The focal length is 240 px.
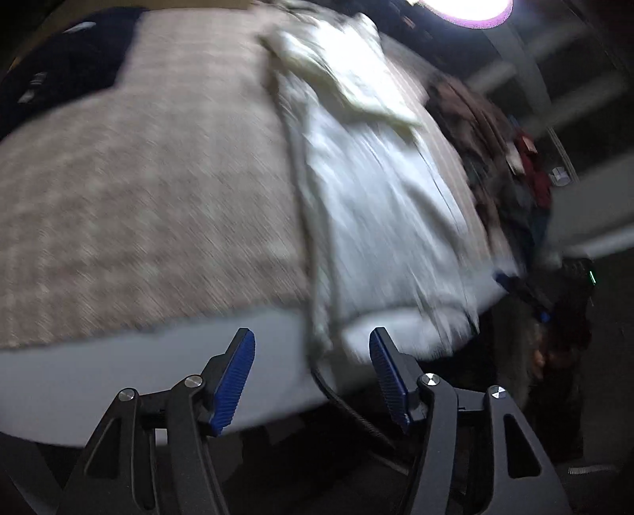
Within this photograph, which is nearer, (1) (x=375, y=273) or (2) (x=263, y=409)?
(2) (x=263, y=409)

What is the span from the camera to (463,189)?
36.4 cm

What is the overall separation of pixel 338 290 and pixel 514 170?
529mm

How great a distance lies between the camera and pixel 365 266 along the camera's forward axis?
205 mm

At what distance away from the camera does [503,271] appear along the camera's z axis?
36.1 cm

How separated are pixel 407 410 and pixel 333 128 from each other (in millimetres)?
256

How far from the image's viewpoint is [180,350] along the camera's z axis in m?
0.137

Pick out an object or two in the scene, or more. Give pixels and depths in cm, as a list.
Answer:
- mat (138, 178): 15.1 cm
- shirt (377, 206): 22.2 cm

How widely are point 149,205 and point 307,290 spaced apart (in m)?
0.141

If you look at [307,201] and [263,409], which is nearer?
[263,409]

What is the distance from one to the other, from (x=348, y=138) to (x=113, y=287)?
25.5 centimetres

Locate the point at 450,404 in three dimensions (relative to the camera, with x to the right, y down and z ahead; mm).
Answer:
(44, 45, 61)

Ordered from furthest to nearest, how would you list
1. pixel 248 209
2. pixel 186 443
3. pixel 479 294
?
1. pixel 479 294
2. pixel 248 209
3. pixel 186 443

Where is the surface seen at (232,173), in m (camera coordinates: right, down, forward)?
(-0.070, -0.078, 0.187)

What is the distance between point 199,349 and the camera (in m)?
0.143

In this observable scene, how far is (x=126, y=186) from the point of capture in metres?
0.145

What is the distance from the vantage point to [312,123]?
22.7cm

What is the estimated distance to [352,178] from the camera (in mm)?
220
